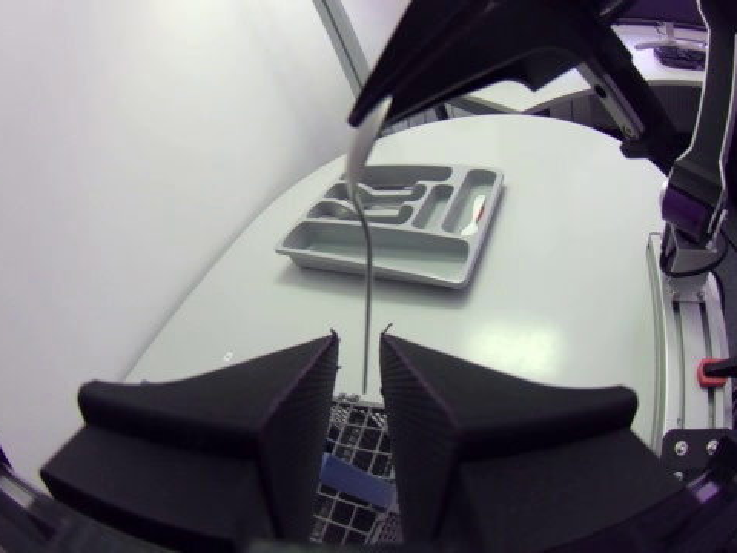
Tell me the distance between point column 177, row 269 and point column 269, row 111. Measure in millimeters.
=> 523 mm
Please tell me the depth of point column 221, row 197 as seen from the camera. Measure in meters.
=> 0.814 m
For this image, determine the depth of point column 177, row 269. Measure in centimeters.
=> 73.2 cm
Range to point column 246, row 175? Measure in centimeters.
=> 87.2 cm
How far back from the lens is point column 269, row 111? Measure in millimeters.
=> 902 mm
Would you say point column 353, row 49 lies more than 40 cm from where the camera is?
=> Yes
